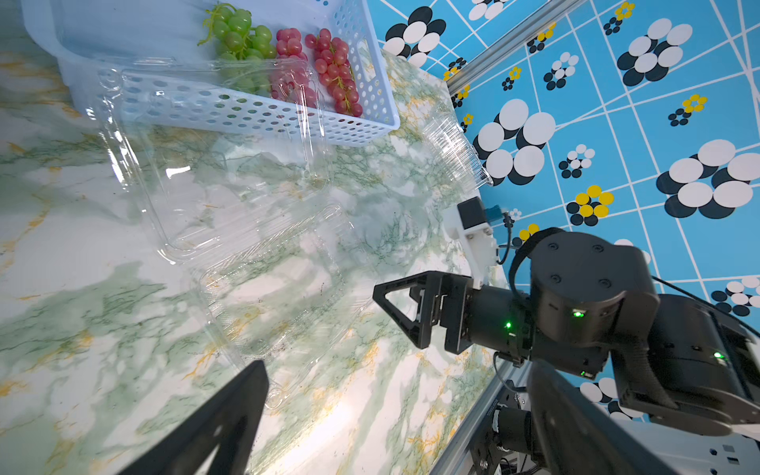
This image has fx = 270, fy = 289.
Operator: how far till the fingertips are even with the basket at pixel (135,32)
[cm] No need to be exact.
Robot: 25 cm.
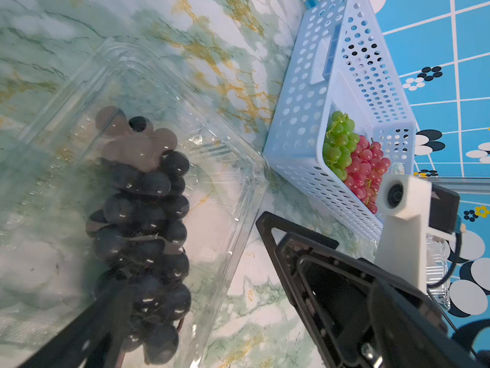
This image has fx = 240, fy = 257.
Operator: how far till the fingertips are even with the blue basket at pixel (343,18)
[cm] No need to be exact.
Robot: 25 cm.
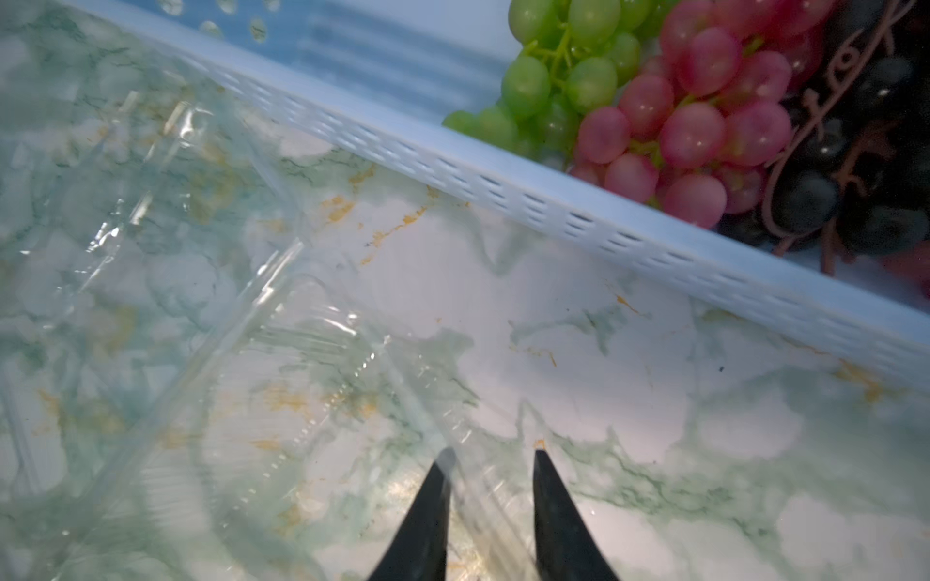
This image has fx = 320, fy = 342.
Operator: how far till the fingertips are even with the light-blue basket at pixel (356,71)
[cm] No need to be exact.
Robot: 14 cm.
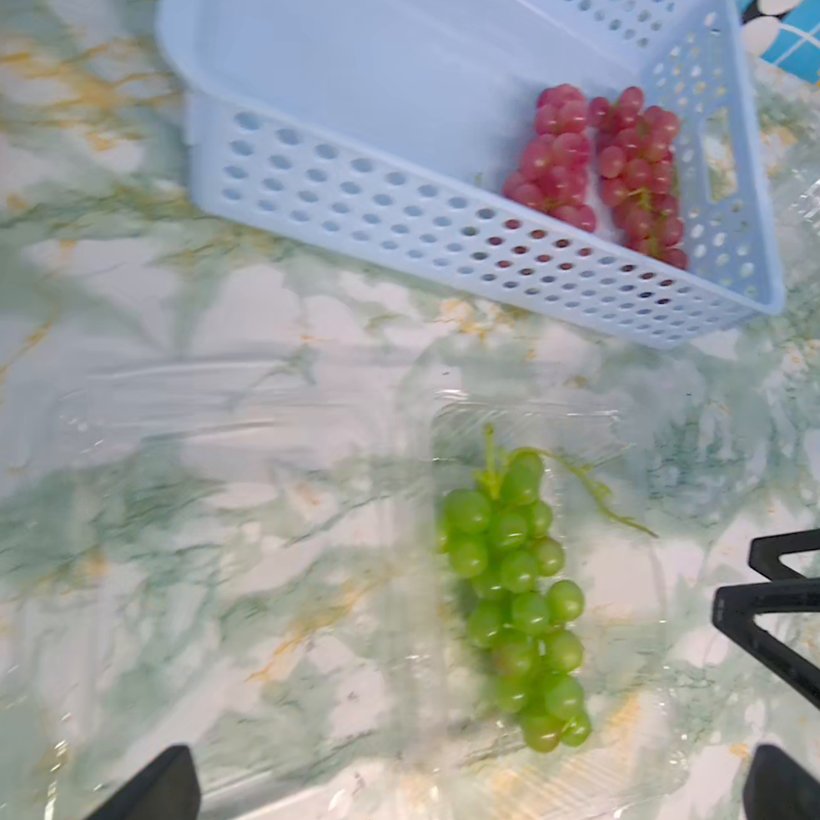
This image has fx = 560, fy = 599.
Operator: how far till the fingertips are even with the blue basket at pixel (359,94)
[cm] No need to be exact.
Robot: 31 cm.
